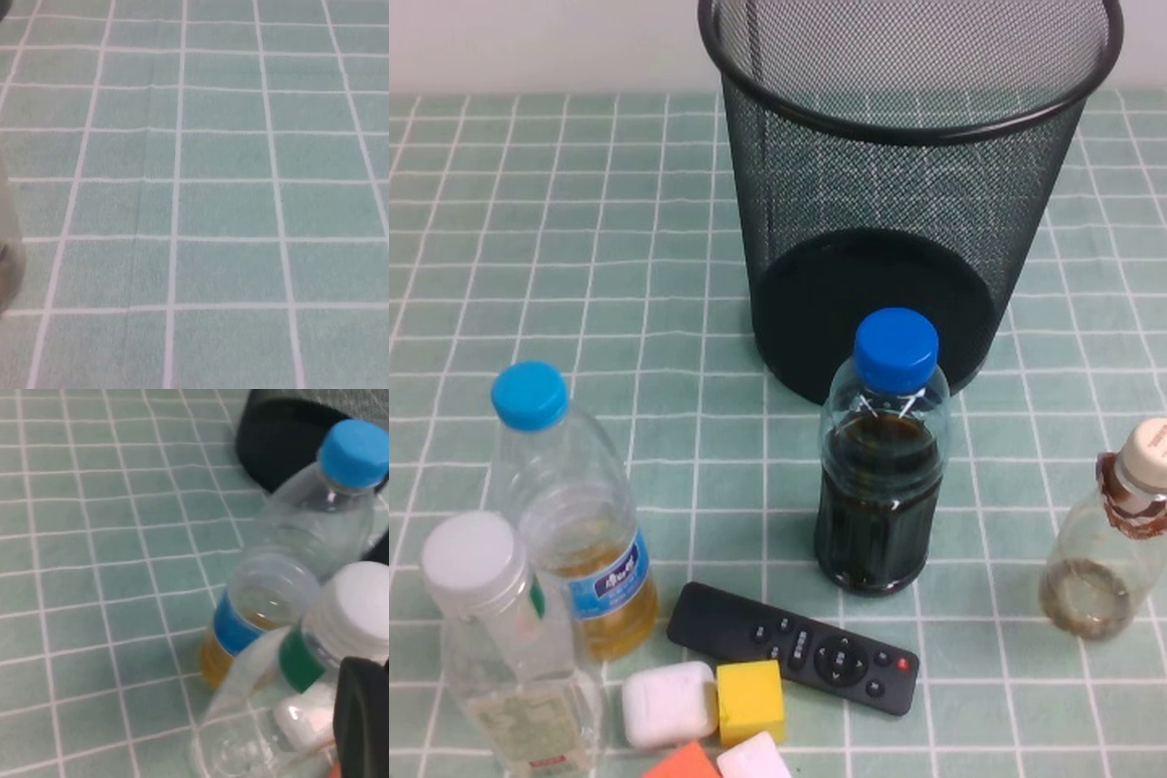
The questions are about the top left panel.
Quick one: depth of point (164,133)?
374 millimeters

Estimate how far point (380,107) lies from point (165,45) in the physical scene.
141 millimeters

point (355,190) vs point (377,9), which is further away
point (377,9)

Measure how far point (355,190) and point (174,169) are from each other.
92 millimeters

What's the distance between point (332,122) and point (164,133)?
93 millimeters

